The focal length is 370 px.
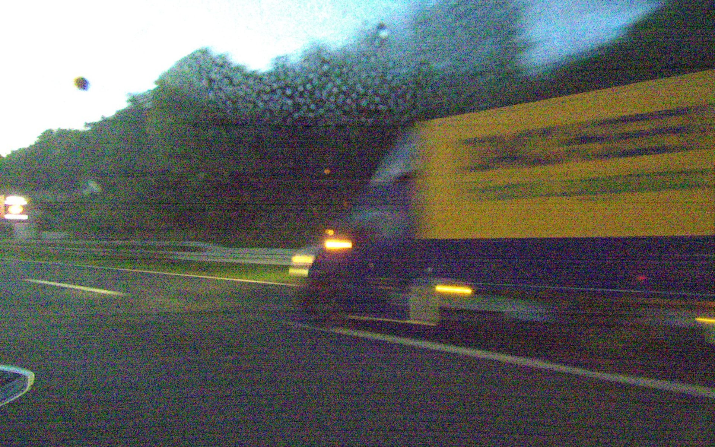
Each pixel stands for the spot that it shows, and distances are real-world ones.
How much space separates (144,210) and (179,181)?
10.0 feet

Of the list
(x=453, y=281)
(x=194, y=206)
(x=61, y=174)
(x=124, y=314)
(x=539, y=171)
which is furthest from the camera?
(x=61, y=174)

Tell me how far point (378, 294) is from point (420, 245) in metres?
0.95

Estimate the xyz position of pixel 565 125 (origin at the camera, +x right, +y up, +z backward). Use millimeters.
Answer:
(2324, 1129, -4105)

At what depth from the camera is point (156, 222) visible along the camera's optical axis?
84.0ft

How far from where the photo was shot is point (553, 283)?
13.5ft

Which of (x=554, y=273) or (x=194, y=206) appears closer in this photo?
(x=554, y=273)

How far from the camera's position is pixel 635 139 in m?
3.78

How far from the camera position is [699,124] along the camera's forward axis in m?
3.51

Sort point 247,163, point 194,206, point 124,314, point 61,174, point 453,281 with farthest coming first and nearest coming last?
point 61,174 → point 194,206 → point 247,163 → point 124,314 → point 453,281

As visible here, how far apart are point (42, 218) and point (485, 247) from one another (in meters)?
46.2

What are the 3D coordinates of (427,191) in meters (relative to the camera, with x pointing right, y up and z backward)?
(0.95, 0.51, -5.01)

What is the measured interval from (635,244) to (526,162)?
1.37m

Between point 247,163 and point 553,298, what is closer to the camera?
point 553,298

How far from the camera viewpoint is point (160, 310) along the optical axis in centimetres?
731

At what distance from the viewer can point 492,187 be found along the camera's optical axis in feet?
14.7

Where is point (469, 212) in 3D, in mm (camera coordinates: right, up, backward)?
(1412, 214, -4620)

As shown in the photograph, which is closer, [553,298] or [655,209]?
[655,209]

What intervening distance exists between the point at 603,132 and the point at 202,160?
77.8 feet

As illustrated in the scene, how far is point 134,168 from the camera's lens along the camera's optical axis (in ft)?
101

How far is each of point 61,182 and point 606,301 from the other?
158ft

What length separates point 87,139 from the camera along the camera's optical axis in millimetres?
38085

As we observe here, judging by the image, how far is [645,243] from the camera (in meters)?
3.71
